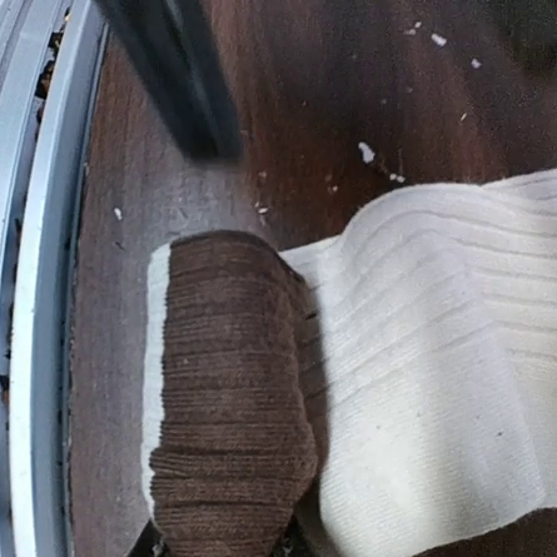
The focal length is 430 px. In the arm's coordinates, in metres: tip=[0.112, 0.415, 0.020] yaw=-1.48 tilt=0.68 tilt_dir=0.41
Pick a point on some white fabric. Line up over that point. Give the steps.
White fabric: pixel (462, 294)
Going straight down, the gripper lands at: (222, 526)
Error right in the picture ≈ 0.058 m
Error up in the picture ≈ 0.052 m
Picture right, in the arm's axes = (cos(yaw), sin(yaw)) = (cos(-1.48), sin(-1.48)) = (0.091, -0.996)
Picture up, in the arm's axes = (-sin(yaw), cos(yaw)) = (0.996, 0.091)
Move = error right × picture right + error up × picture up = 0.058 × (0.091, -0.996) + 0.052 × (0.996, 0.091) = (0.057, -0.053) m
Goal = tip + move = (0.112, 0.415) + (0.057, -0.053) = (0.169, 0.362) m
Length of the move = √(0.057² + (-0.053)²) = 0.078 m
Already lined up (within 0.02 m)? 0.078 ≥ 0.02, so no
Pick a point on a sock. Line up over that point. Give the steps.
Sock: pixel (228, 451)
Going straight down, the gripper lands at: (222, 526)
Error right in the picture ≈ 0.007 m
Error up in the picture ≈ 0.022 m
Picture right, in the arm's axes = (cos(yaw), sin(yaw)) = (cos(-1.48), sin(-1.48)) = (0.091, -0.996)
Picture up, in the arm's axes = (-sin(yaw), cos(yaw)) = (0.996, 0.091)
Move = error right × picture right + error up × picture up = 0.007 × (0.091, -0.996) + 0.022 × (0.996, 0.091) = (0.023, -0.005) m
Goal = tip + move = (0.112, 0.415) + (0.023, -0.005) = (0.135, 0.410) m
Length of the move = √(0.023² + (-0.005)²) = 0.024 m
Already lined up (within 0.02 m)? 0.024 ≥ 0.02, so no
